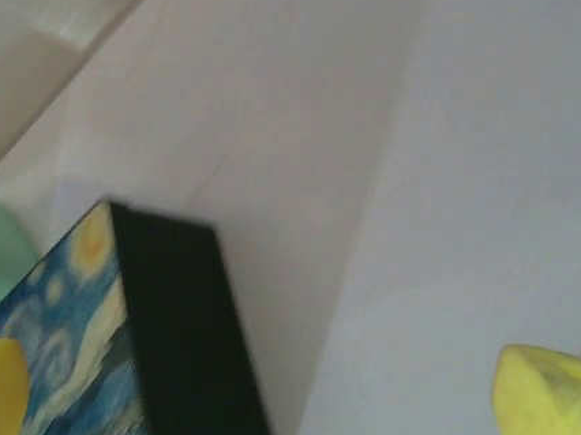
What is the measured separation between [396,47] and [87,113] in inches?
14.11

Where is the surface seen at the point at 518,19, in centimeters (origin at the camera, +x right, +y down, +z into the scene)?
(10.9, -9.5, 25.7)

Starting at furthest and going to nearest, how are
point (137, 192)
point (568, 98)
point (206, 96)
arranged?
point (137, 192), point (206, 96), point (568, 98)

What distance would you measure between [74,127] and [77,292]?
0.967ft

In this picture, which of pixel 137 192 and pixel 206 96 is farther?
pixel 137 192

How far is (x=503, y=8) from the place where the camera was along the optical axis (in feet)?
0.860

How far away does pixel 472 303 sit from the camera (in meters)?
0.251

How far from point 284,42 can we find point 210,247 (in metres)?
0.148

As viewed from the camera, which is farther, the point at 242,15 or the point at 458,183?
the point at 242,15

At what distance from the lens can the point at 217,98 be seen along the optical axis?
39.8 cm

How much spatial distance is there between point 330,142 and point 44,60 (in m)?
0.421

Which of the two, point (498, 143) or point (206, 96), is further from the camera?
point (206, 96)

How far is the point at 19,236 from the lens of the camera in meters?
0.557

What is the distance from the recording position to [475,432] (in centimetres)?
24.2

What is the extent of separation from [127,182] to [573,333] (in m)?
0.358

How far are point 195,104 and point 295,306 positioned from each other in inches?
7.41

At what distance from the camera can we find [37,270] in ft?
1.160

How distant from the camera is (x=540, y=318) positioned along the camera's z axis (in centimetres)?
23.2

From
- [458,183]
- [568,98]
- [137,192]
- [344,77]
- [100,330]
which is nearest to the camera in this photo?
[568,98]

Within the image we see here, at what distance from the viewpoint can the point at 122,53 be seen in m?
0.512

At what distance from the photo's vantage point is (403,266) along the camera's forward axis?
0.907 feet

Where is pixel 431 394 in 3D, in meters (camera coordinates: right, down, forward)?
(0.064, 0.081, 0.257)

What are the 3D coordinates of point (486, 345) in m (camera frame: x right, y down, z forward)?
(0.085, 0.056, 0.245)
